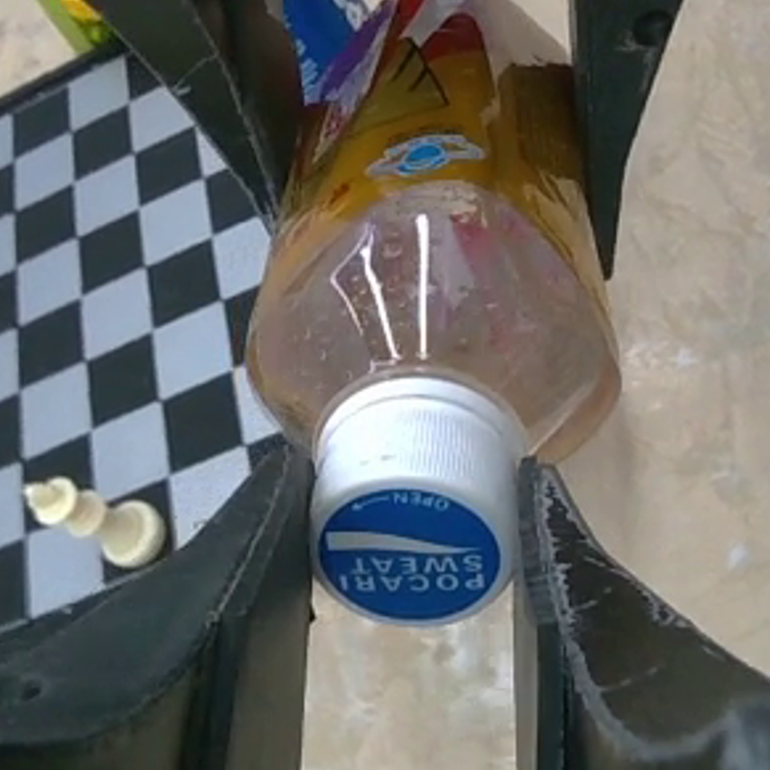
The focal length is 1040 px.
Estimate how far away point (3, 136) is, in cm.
55.2
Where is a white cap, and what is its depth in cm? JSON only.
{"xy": [414, 498], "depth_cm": 13.6}
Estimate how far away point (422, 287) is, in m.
0.161
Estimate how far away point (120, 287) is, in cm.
47.3
